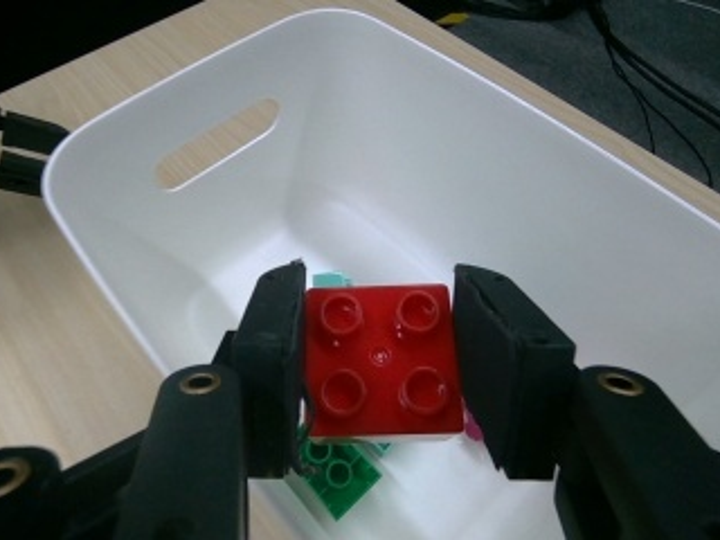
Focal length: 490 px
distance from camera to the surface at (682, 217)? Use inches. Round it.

8

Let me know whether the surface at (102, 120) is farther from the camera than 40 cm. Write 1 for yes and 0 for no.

0

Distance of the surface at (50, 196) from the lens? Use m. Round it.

0.18

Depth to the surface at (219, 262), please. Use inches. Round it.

13

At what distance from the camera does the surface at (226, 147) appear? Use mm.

402

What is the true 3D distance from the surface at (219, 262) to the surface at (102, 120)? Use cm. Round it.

13

